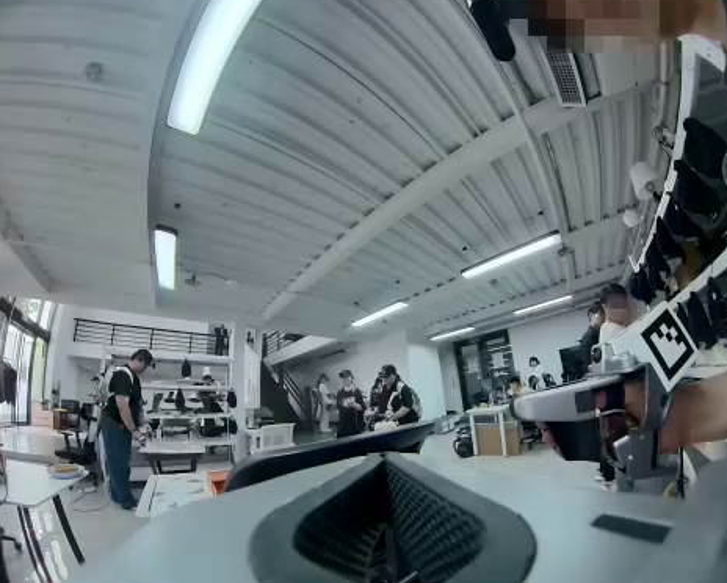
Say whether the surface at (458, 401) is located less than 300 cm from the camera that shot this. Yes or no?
no
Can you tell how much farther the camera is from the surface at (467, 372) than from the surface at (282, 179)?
around 314 cm
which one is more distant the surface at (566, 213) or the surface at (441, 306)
the surface at (441, 306)
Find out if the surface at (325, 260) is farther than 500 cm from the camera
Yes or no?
no
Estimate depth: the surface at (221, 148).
around 153 cm
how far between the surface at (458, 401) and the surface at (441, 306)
around 235 cm
